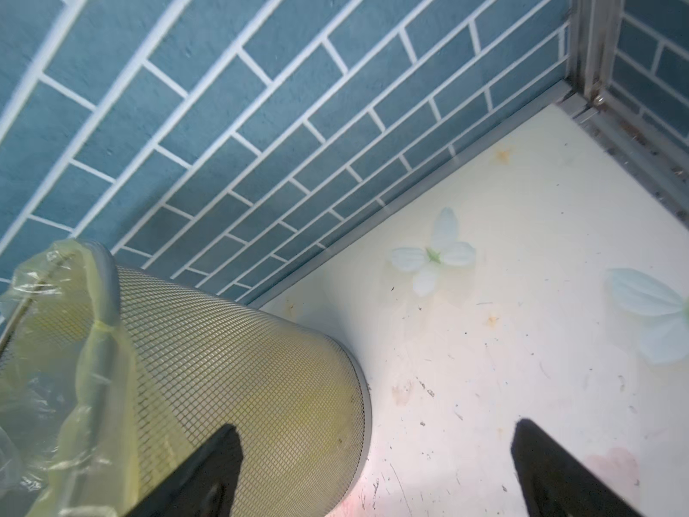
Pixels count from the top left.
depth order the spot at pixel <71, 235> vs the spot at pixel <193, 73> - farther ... The spot at pixel <71, 235>
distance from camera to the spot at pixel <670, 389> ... 21 cm
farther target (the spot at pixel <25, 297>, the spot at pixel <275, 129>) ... The spot at pixel <275, 129>
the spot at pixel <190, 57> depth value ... 27 cm
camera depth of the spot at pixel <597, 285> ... 26 cm
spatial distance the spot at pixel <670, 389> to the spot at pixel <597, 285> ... 9 cm
